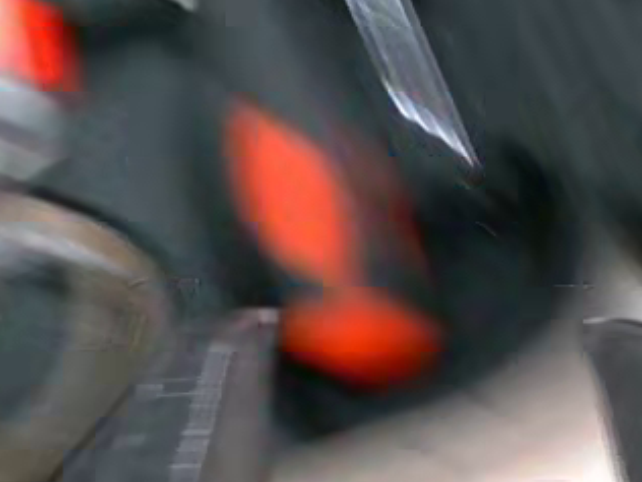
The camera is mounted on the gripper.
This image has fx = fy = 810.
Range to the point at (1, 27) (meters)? 0.166
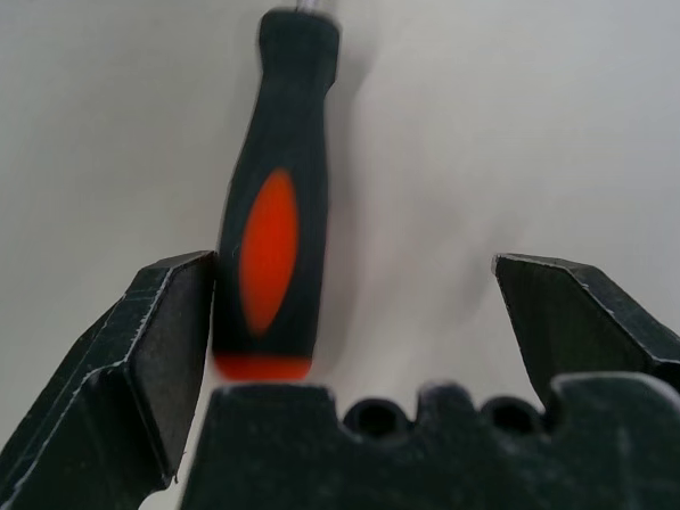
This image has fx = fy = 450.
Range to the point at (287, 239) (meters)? 0.095
